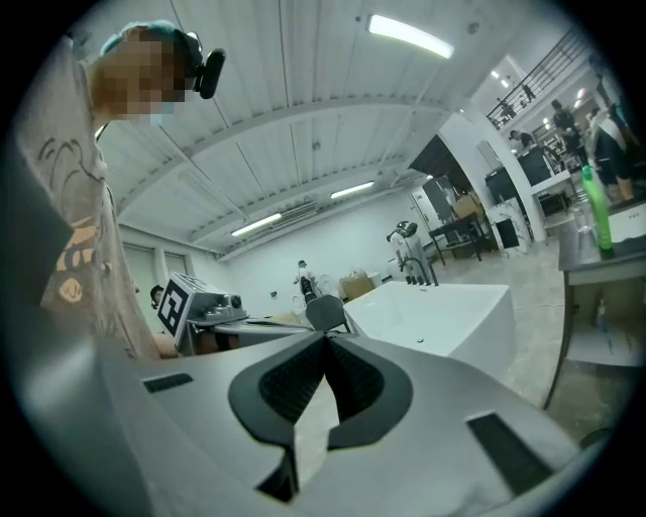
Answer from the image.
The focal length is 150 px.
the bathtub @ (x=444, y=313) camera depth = 0.96 metres
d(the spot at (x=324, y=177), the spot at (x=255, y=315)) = 4.06 metres
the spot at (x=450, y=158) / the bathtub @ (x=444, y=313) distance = 4.26 metres
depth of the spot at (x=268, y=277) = 4.17 metres
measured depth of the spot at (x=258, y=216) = 3.22 metres
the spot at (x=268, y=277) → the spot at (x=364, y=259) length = 2.81 metres
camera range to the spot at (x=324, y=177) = 3.12 metres
